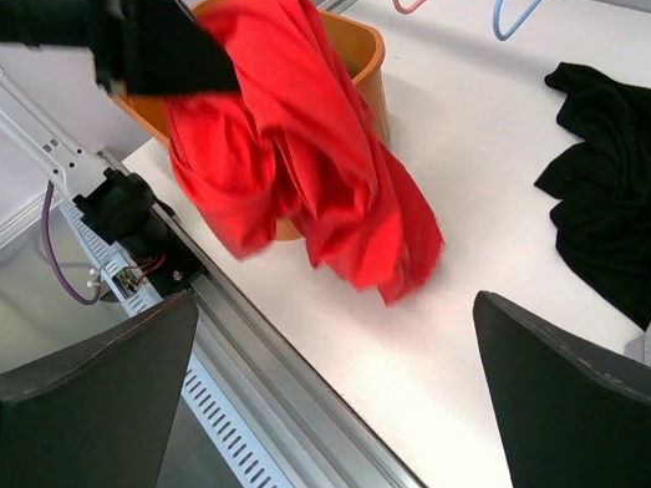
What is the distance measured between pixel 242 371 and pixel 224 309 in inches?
3.63

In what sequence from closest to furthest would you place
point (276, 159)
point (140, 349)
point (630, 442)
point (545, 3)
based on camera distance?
point (630, 442)
point (140, 349)
point (276, 159)
point (545, 3)

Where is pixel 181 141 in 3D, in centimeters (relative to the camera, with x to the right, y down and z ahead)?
(-10.2, -7.3, 34.6)

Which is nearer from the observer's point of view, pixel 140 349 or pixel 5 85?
pixel 140 349

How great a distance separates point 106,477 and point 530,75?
29.71 inches

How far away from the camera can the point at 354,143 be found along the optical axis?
0.34 meters

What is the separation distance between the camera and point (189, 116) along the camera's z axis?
0.35m

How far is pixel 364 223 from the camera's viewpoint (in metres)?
0.38

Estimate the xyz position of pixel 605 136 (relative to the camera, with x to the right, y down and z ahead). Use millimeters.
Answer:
(341, -131, 580)

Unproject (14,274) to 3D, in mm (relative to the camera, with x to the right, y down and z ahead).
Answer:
(-502, 49, 789)

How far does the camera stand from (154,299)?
2.184ft

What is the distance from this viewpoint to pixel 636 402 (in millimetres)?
69

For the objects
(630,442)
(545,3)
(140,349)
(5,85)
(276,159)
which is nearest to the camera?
(630,442)

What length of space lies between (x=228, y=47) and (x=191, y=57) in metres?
0.03

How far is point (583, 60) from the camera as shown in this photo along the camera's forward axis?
2.257 ft

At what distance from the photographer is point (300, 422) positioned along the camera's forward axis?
0.51 metres

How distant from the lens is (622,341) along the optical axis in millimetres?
462

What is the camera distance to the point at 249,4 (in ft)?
1.06

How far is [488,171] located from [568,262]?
16.5cm

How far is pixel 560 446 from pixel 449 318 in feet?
1.47

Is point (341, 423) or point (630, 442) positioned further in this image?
point (341, 423)

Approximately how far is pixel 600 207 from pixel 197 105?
1.438ft

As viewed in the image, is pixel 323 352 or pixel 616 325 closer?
pixel 616 325
